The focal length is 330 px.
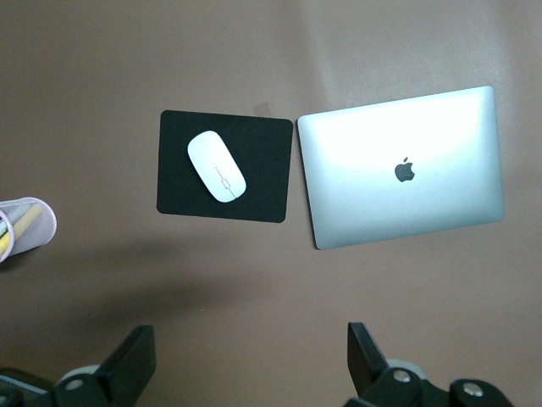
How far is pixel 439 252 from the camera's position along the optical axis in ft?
1.739

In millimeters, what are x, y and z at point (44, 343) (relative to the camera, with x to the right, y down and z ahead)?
(-390, 232, 553)

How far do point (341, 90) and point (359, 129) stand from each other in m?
0.066

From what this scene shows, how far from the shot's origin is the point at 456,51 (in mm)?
494

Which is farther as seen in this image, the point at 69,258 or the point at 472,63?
the point at 69,258

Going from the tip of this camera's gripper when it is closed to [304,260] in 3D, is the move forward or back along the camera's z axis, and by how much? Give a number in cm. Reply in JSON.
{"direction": "forward", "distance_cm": 36.9}

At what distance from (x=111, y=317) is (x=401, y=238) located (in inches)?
19.62

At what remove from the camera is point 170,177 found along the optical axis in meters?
0.519

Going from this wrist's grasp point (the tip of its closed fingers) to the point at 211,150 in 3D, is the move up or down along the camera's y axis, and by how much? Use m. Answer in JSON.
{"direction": "up", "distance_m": 0.147}

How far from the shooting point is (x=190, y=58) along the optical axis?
499mm

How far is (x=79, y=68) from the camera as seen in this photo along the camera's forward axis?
19.75 inches

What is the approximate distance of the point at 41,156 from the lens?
20.38 inches

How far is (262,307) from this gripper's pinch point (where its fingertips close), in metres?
0.393

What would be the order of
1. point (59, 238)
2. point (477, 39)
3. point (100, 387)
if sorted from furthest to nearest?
1. point (59, 238)
2. point (477, 39)
3. point (100, 387)

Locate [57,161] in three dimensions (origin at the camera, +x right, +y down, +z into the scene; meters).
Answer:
(-0.345, -0.073, 0.518)

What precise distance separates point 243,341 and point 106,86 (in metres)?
0.464

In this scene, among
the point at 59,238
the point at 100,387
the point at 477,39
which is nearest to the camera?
the point at 100,387

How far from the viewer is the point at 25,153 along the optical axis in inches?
20.36

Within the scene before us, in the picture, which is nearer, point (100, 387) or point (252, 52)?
point (100, 387)

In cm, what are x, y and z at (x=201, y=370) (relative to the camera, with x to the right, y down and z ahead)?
(-12.4, 27.8, 55.7)

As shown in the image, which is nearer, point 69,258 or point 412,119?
point 412,119

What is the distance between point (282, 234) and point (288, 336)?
0.174 meters

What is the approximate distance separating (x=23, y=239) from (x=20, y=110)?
20.4cm

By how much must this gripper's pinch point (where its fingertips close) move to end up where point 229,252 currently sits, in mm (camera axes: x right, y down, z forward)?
(-61, 11, 369)

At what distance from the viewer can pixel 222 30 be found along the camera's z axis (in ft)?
1.621

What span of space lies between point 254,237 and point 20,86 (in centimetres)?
43.3

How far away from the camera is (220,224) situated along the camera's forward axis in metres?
0.528
